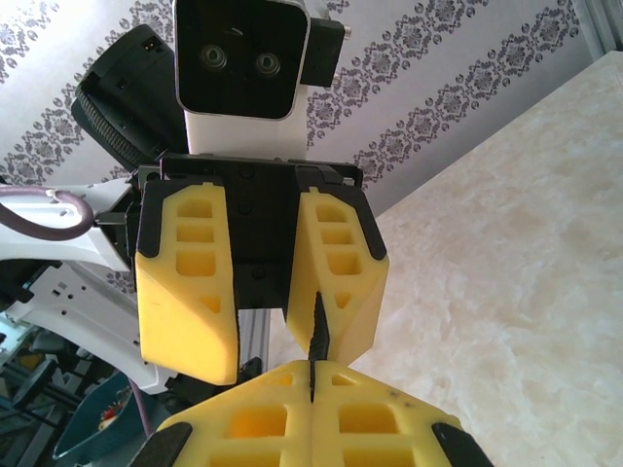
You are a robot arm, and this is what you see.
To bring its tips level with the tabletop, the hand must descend 29cm.
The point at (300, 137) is 32cm above the tabletop.
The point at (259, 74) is 35cm above the tabletop.
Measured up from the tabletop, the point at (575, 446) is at 0cm.
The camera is 35cm above the tabletop.
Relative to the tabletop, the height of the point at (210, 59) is 36cm.
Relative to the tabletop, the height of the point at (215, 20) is 37cm.
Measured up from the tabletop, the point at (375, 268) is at 28cm.
